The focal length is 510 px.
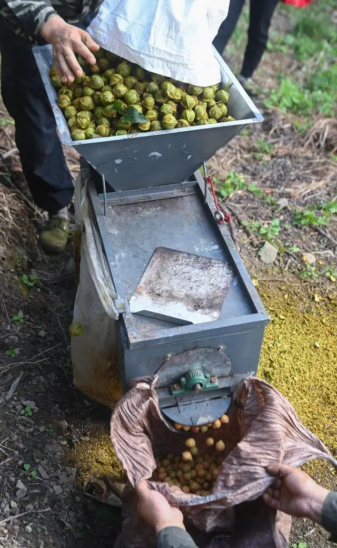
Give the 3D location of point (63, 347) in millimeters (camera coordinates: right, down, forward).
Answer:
(-652, 456, 3174)

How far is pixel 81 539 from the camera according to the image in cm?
235

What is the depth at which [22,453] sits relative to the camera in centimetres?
256

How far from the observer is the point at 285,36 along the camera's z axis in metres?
6.45

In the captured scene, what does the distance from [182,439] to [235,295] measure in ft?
2.53

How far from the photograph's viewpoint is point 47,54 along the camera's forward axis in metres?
2.74

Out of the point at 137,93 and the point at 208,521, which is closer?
the point at 208,521

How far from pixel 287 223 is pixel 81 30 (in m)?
2.31

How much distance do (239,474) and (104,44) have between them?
2.09 m

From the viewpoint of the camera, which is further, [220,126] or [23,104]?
[23,104]

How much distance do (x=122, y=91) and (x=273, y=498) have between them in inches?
77.1

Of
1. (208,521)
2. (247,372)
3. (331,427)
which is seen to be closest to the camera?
(208,521)

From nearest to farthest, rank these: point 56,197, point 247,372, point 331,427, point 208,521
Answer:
point 208,521 < point 247,372 < point 331,427 < point 56,197

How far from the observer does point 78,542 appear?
2.33 meters

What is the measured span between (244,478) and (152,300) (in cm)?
83

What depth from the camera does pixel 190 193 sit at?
2.76 m

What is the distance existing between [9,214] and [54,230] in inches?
13.3

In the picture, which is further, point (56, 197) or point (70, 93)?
point (56, 197)

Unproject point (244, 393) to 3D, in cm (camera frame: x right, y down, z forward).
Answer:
(34, 54, 230)

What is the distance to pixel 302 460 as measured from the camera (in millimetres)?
2105

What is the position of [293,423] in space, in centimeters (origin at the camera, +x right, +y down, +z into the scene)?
(54, 64, 219)

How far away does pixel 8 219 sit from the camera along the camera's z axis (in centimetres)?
356

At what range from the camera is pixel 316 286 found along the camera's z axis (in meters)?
3.72
